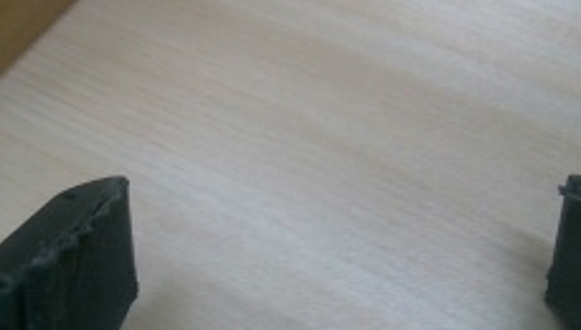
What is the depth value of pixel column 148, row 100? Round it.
13 cm

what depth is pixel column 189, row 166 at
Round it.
12 cm

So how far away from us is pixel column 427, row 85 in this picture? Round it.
13 cm

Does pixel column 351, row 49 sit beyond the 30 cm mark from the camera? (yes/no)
No

